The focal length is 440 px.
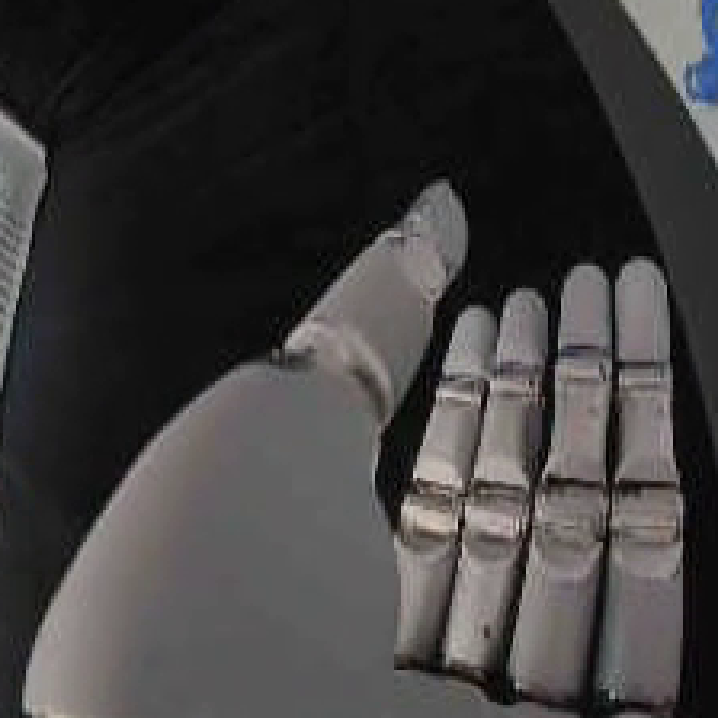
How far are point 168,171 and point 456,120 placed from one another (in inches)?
28.39

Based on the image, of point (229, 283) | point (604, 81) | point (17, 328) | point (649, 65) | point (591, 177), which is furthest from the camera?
point (17, 328)

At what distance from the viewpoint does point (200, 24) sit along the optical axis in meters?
1.178

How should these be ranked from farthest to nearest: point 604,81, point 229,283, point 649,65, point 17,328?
point 17,328
point 229,283
point 604,81
point 649,65

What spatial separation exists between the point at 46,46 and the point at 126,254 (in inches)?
31.23

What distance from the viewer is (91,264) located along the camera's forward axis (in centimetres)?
106.1

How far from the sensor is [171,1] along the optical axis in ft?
3.621

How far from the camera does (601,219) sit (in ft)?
1.954

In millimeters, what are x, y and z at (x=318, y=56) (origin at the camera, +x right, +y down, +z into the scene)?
(-90, -565, 923)

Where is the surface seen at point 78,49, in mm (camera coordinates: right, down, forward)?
(-921, -853, 1146)

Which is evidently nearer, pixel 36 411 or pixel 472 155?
pixel 472 155

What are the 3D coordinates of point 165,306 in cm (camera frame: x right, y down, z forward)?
(-42.3, -9.9, 89.2)

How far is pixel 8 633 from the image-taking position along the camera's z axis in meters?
0.856

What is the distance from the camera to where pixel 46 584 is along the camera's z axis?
0.832m

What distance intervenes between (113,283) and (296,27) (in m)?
0.694

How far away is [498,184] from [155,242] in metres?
0.769

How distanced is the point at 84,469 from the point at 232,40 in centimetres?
99.1

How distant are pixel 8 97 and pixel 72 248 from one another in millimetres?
690

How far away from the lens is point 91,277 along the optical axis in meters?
1.043

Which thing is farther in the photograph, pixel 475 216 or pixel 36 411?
pixel 36 411

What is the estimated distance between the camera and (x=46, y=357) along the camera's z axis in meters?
1.045

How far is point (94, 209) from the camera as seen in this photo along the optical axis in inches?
44.59

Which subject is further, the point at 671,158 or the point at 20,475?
the point at 20,475
